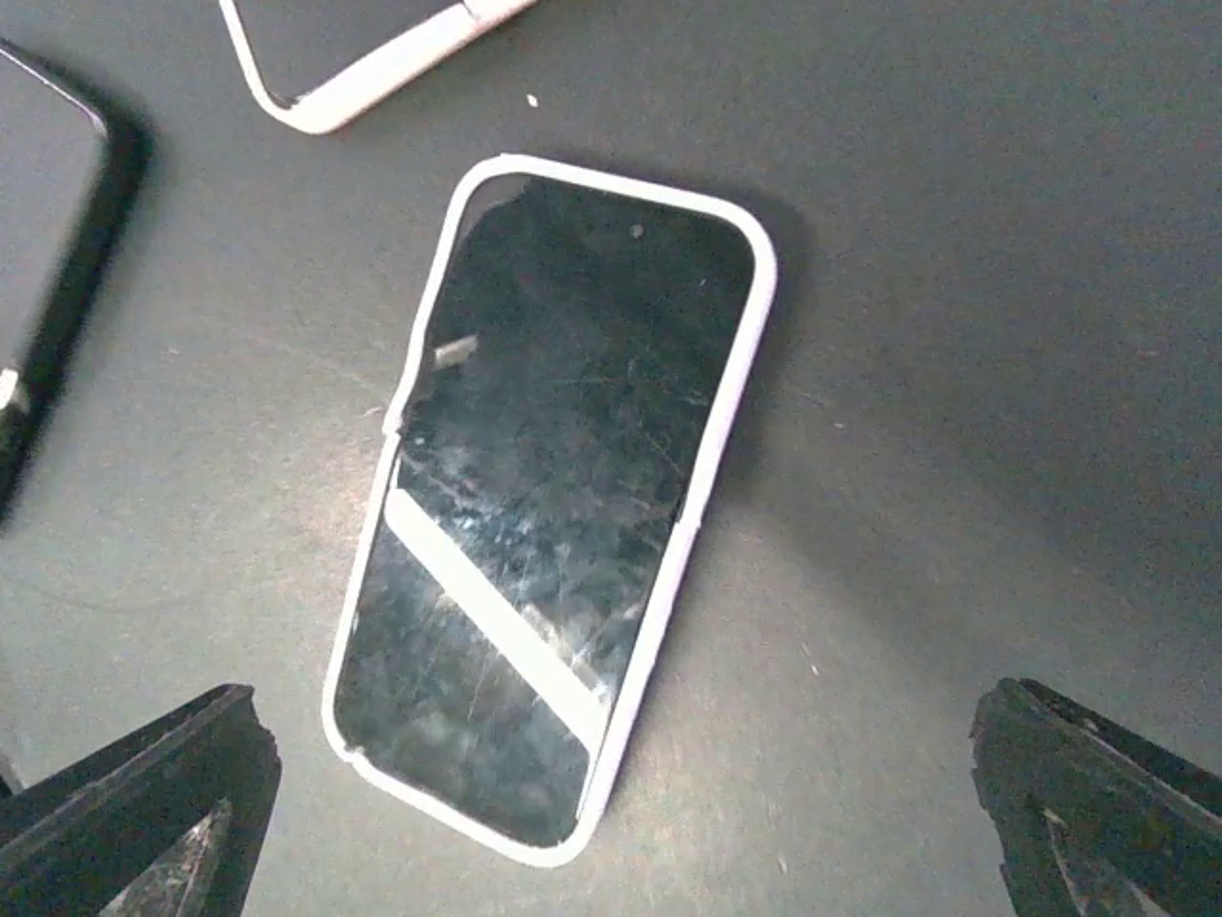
1. I'd like the distance from the camera to the black phone at pixel x=69, y=161. (Unit: cm)
21.8
2. Taking depth into account, what's the distance between the black phone at pixel x=69, y=161 and the white-rimmed phone case at pixel x=600, y=730? (Unit: cm)
22.2
3. Figure out the length of the white-rimmed phone case at pixel x=600, y=730. (Unit: cm)
16.0
4. distance camera the white-rimmed phone case at pixel x=600, y=730
(Unit: cm)
16.8
